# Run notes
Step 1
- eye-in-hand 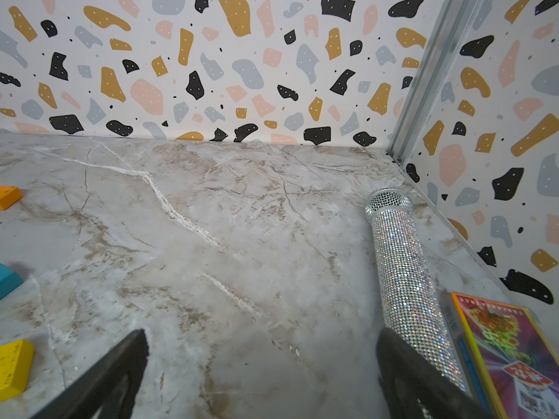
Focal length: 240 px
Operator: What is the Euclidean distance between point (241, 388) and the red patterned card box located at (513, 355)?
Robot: 193mm
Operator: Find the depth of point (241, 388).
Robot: 161mm
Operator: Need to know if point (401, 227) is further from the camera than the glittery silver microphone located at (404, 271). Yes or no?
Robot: Yes
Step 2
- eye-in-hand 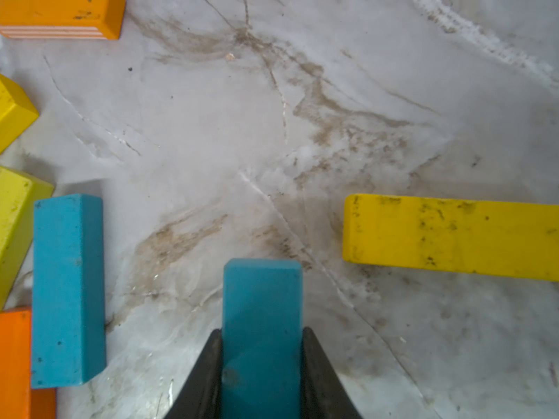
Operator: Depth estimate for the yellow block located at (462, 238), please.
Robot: 106mm
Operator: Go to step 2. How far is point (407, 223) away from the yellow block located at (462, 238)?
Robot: 22mm
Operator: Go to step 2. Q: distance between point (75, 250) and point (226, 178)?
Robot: 86mm
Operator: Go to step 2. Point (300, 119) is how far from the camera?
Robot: 131mm
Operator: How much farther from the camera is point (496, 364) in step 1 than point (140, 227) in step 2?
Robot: 43mm
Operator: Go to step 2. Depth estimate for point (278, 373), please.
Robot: 80mm
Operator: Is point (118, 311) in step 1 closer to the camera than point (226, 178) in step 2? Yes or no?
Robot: No
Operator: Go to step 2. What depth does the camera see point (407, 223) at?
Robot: 108mm
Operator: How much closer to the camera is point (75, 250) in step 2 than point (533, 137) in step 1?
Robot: 175mm
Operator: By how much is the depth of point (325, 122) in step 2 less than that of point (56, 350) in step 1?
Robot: 28mm
